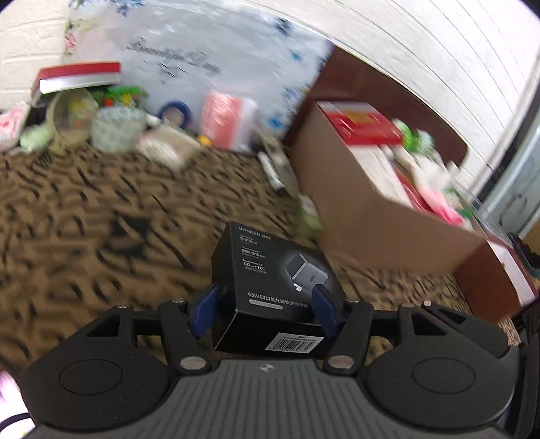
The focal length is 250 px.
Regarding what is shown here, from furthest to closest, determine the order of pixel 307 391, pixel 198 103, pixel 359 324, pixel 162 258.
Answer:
pixel 198 103 > pixel 162 258 > pixel 359 324 > pixel 307 391

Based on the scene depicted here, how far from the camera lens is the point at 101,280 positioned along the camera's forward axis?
17.5 centimetres

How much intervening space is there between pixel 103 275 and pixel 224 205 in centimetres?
16.7

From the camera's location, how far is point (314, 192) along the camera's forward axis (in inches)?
14.07

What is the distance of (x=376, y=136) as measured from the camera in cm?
30.7

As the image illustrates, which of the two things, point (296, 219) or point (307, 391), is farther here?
point (296, 219)

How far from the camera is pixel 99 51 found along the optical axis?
0.923 ft

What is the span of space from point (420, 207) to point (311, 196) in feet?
0.524

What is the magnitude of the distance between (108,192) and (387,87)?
1.660 feet

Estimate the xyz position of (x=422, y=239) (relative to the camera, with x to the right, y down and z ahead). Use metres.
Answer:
(0.206, 0.014, 0.286)

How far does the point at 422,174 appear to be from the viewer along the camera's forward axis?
0.301m

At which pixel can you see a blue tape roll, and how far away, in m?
[176, 112], 0.390 m

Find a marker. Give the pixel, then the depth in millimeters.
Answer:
[271,172], 382 millimeters

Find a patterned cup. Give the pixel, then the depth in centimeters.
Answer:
(116, 128), 28.3 centimeters

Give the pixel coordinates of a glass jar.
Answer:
(72, 116)

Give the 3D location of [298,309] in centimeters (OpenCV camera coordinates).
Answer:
(1.7, 4.4, 13.1)

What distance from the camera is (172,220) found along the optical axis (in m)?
0.255

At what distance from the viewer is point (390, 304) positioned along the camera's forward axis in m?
0.288

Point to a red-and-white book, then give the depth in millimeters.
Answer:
(78, 76), 227 millimeters

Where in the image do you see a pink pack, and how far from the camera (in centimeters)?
(229,120), 38.8 centimeters

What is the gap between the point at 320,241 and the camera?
316 millimetres

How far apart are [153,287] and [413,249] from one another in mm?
319

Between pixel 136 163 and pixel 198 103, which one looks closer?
pixel 136 163
